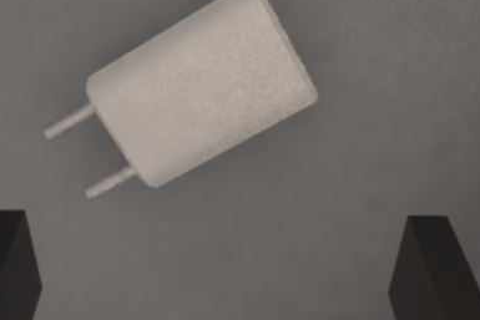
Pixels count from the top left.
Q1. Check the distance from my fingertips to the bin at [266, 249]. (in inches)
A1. My estimate: 2.6 inches.

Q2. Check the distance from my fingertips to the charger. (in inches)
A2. My estimate: 1.8 inches.

